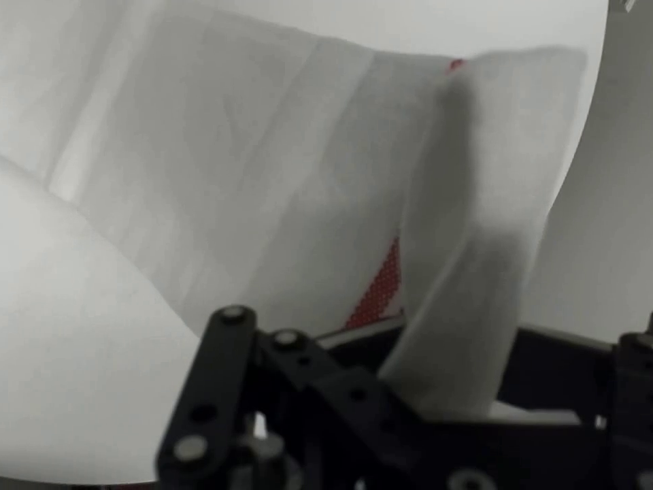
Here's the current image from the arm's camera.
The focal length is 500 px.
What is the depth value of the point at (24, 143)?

0.364 m

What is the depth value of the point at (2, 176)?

0.419 m

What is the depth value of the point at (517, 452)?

0.083 m

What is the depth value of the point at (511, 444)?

0.084 m

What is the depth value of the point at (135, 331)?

0.539 m

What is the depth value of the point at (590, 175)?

0.865 m

